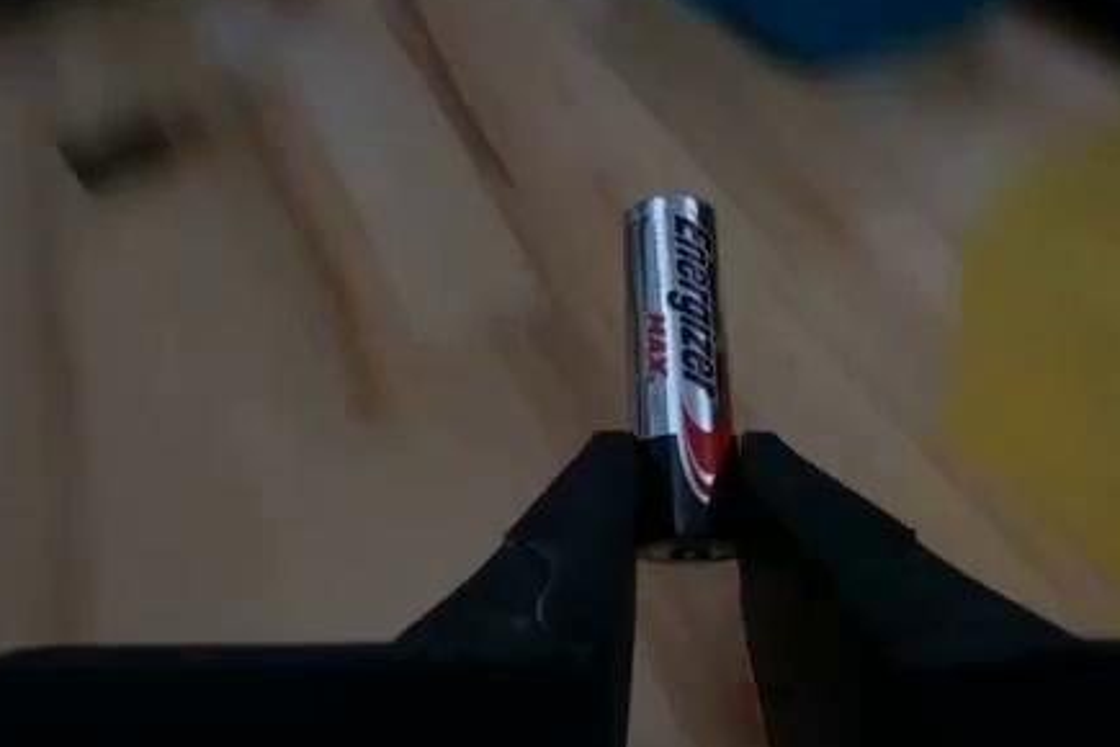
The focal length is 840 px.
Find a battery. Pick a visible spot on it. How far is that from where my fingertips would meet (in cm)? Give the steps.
Where the fingertips would meet: at (679, 467), depth: about 10.9 cm
Battery: at (675, 312), depth: about 10.8 cm
Forward = object depth - fingertip depth = 10.8 - 10.9 = -0.1 cm
Right of the fingertips: about -0.1 cm
Down from the fingertips: about -2.0 cm
Distance = sqrt(forward^2 + right^2 + down^2) = sqrt((-0.1)^2 + (-0.1)^2 + (-2.0)^2) = 2.0 cm
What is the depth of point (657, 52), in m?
0.335
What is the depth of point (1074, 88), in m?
0.304
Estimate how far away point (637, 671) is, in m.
0.173
